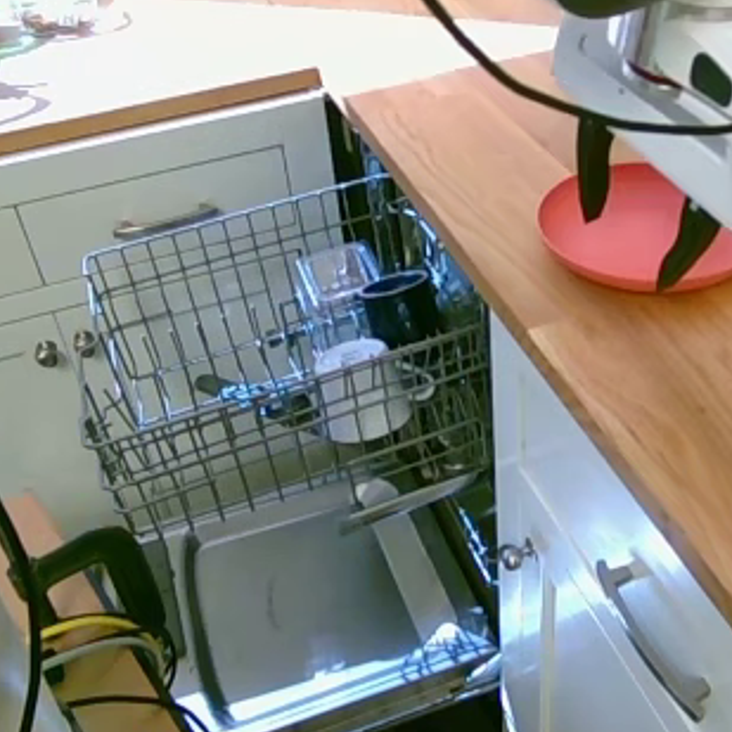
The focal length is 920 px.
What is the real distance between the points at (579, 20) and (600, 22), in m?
0.022
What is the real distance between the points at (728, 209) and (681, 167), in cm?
4.3
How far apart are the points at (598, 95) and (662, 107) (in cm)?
6.2
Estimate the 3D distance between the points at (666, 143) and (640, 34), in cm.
8.0
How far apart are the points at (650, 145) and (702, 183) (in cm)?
4.8
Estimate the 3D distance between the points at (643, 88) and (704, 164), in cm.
6.7
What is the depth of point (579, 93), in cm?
64.2
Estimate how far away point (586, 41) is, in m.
0.621
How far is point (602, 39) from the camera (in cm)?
60.1
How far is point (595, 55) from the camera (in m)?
0.617
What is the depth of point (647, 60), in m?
0.535
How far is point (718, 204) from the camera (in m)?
0.557
